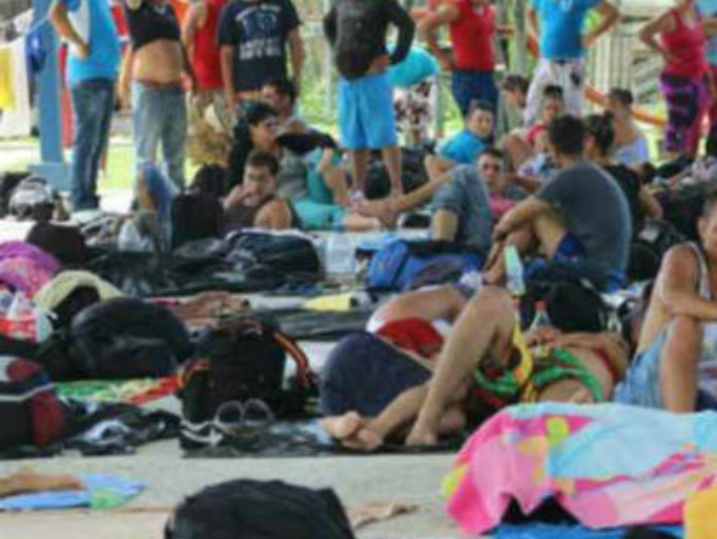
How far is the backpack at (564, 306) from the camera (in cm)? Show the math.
Edge pixels: (519, 308), (608, 308)
True size ≈ 37.1 cm
Apparent size = 608 − 519 = 89 px
Focal length ≈ 2560 px
Distance = focal length × true size ÷ apparent size = 2560 × 37.1 ÷ 89 = 1067.1 cm
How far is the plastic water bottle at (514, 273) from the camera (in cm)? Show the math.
Edge pixels: (512, 245), (517, 296)
True size ≈ 25.2 cm
Apparent size = √((517 − 512)² + (296 − 245)²) = 51 px
Distance = focal length × true size ÷ apparent size = 2560 × 25.2 ÷ 51 = 1264.9 cm
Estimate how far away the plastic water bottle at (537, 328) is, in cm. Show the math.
Edge pixels: (543, 301), (535, 356)
True size ≈ 23.1 cm
Apparent size = √((543 − 535)² + (356 − 301)²) = 56 px
Distance = focal length × true size ÷ apparent size = 2560 × 23.1 ÷ 56 = 1056.0 cm
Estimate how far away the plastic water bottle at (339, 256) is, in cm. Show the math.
Edge pixels: (337, 232), (337, 275)
True size ≈ 24.8 cm
Apparent size = 275 − 232 = 43 px
Distance = focal length × true size ÷ apparent size = 2560 × 24.8 ÷ 43 = 1476.5 cm
